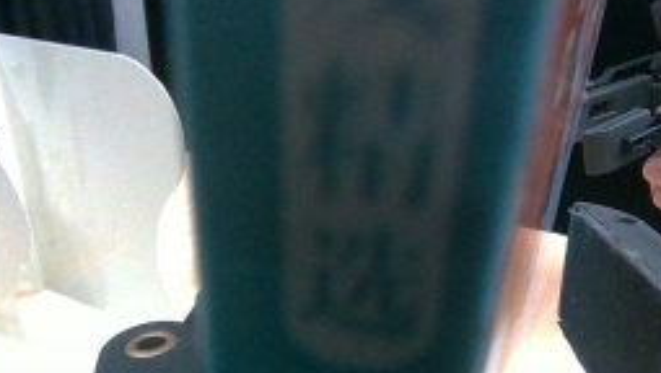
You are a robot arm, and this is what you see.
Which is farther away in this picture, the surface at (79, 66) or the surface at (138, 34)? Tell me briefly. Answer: The surface at (138, 34) is farther.
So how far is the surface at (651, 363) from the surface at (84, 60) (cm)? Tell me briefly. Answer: Somewhere around 30.7 centimetres.
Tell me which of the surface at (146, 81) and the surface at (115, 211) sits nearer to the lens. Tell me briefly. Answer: Should be the surface at (146, 81).
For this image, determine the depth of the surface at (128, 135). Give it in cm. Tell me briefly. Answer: 31.5 centimetres, roughly.
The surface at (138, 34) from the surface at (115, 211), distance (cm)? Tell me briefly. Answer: They're about 214.3 centimetres apart.
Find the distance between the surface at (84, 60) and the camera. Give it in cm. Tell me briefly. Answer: The surface at (84, 60) sits about 31.1 centimetres away.
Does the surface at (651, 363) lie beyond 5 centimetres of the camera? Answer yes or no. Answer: yes
